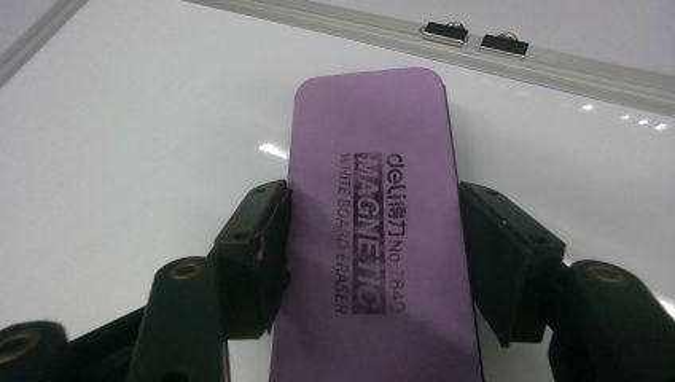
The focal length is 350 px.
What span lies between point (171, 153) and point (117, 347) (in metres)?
0.107

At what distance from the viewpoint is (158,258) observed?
133mm

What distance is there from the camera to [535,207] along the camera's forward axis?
4.70 inches

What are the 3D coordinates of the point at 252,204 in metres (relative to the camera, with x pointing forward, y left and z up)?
(0.085, 0.020, -0.003)

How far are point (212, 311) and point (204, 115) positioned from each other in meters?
0.121

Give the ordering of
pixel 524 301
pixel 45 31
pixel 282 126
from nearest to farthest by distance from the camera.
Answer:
1. pixel 524 301
2. pixel 282 126
3. pixel 45 31

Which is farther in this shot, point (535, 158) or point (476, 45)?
point (476, 45)

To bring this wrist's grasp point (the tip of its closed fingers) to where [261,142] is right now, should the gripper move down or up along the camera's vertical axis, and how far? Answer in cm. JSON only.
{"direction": "up", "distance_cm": 2.9}

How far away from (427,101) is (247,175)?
79mm

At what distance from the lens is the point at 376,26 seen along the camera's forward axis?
0.531 ft

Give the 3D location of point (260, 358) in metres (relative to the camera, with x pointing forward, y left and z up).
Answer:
(0.111, 0.025, -0.054)

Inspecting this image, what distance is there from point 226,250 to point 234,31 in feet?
0.478

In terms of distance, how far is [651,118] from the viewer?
126 mm

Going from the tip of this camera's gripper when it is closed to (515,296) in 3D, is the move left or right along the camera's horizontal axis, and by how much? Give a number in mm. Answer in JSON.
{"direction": "right", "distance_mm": 27}

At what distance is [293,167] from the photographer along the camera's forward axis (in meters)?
0.096

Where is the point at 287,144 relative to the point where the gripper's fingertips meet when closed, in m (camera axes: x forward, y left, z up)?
(0.032, 0.029, 0.028)

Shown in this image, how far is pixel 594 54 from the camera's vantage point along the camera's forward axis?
0.146 meters

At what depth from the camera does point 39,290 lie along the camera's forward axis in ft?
0.444

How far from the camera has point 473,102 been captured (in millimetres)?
139

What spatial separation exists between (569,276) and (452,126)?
8.2 cm

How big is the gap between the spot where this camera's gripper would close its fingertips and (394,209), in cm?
2.6

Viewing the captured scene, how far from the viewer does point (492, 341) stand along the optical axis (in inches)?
3.90

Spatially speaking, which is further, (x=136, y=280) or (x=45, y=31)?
(x=45, y=31)

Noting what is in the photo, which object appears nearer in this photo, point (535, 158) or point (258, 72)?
point (535, 158)

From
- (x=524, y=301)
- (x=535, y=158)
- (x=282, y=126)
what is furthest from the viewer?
(x=282, y=126)

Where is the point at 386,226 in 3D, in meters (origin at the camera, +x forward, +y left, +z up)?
(0.086, -0.012, -0.009)
